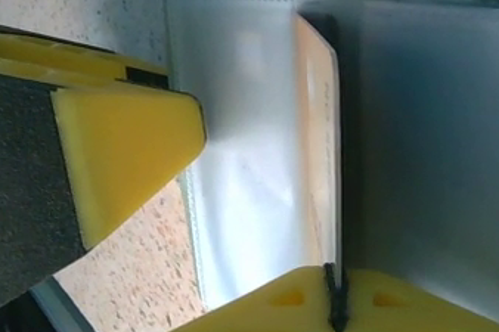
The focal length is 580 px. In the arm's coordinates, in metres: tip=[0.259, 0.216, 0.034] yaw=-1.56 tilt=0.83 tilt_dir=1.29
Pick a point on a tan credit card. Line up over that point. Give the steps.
Tan credit card: pixel (319, 137)
Going straight down, the gripper lands at: (433, 246)
Gap right in the image ≈ -0.021 m
Gap up in the image ≈ 0.019 m
Image right, in the arm's axes = (cos(yaw), sin(yaw)) = (cos(-1.56), sin(-1.56)) = (0.011, -1.000)
Image up, in the arm's axes = (-sin(yaw), cos(yaw)) = (1.000, 0.011)
Move = gap right * image right + gap up * image up = -0.021 * (0.011, -1.000) + 0.019 * (1.000, 0.011) = (0.019, 0.021) m
Target = tip + move = (0.259, 0.216) + (0.019, 0.021) = (0.278, 0.237) m
Length of the move = sqrt(0.019^2 + 0.021^2) = 0.028 m
Lined up to begin with (within 0.02 m)? 0.028 >= 0.02, so no
